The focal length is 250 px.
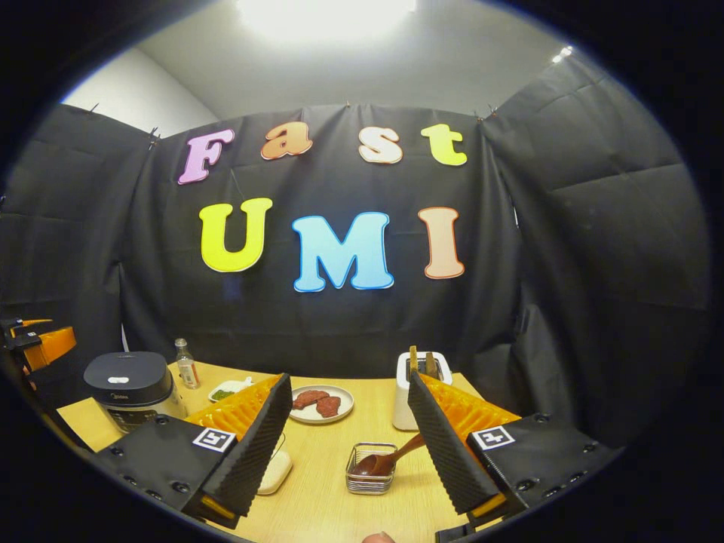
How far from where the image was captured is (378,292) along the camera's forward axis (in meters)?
0.905

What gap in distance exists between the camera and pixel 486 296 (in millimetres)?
927

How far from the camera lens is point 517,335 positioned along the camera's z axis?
2.712 ft

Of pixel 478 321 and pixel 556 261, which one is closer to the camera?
pixel 556 261

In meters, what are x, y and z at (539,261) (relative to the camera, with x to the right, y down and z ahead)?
(0.696, -0.050, 0.765)

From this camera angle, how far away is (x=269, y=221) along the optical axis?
911 millimetres

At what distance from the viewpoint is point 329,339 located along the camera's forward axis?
2.872 ft

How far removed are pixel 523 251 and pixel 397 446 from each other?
0.922 metres

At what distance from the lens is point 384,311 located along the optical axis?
0.900 meters

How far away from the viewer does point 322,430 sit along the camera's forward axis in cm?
45.7

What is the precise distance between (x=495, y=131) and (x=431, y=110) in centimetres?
39.6

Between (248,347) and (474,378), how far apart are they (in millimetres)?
960

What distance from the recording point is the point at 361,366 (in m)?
0.875

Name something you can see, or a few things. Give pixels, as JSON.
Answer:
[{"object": "chopstick holder", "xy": [372, 485]}]

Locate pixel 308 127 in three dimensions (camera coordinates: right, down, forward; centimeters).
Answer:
(-25.3, -81.2, 99.0)

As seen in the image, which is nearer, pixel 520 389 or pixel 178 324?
pixel 520 389

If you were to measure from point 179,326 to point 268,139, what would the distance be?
1.085 metres

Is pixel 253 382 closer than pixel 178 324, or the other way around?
pixel 253 382
